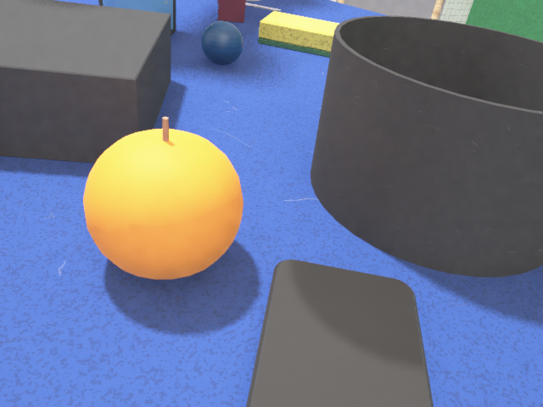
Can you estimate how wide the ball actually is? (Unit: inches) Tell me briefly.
Probably around 1.6 inches.

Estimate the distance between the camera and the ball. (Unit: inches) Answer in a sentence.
It's roughly 17.6 inches from the lens.

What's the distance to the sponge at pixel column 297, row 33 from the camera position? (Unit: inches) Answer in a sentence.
I'd estimate 21.2 inches.

